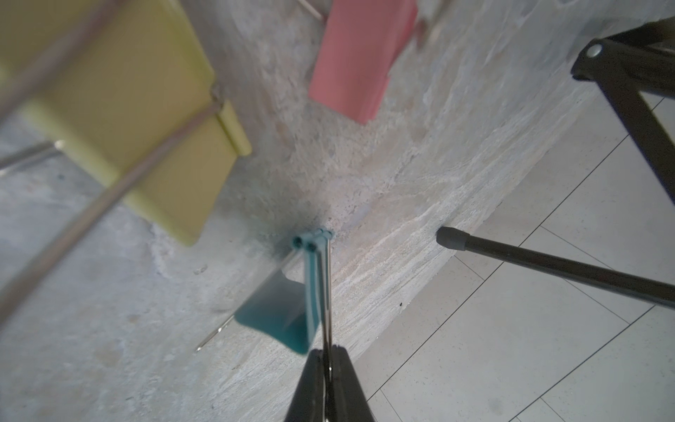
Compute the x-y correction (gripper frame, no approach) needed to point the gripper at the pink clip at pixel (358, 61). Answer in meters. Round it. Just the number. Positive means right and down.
0.01, -0.10
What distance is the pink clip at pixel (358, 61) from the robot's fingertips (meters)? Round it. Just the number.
0.10
